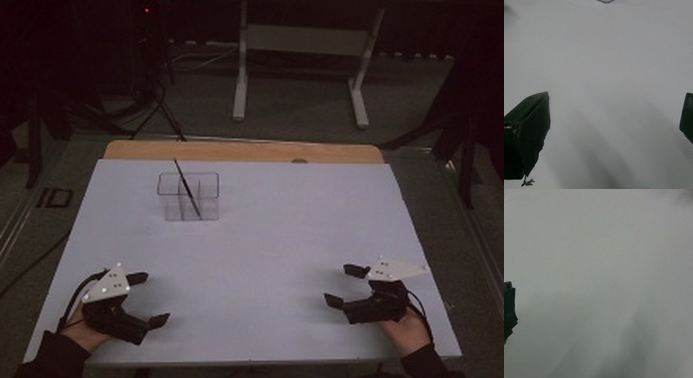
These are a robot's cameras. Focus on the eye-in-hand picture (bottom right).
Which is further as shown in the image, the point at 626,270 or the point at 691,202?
the point at 691,202

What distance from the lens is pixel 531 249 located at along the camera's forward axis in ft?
0.632

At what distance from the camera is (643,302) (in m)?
0.172

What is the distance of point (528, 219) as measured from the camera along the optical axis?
8.81 inches

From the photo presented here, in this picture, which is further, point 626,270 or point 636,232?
point 636,232

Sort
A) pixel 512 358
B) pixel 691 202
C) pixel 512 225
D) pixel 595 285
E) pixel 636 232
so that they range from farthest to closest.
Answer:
pixel 691 202, pixel 636 232, pixel 512 225, pixel 595 285, pixel 512 358

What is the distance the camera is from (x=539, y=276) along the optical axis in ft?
0.564

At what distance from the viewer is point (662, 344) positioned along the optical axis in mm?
150

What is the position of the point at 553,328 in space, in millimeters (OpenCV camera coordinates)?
(-36, 35, 143)

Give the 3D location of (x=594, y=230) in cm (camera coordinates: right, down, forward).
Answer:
(-0.5, -6.6, 22.9)

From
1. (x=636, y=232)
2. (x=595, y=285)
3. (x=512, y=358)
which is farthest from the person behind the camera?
(x=636, y=232)

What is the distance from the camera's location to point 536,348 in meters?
0.132

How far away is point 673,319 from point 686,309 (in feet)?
0.062

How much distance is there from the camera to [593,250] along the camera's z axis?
0.206m

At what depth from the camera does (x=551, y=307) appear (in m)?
0.154

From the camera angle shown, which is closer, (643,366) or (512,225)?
(643,366)

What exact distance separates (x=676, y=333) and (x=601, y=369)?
0.071 metres

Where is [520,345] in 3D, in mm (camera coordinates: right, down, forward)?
(-57, 45, 131)

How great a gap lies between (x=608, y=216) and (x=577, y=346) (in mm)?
182

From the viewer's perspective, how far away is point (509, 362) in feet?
0.402

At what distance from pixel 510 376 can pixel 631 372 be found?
83mm

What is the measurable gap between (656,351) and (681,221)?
0.202m

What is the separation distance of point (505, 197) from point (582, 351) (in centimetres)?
23.6
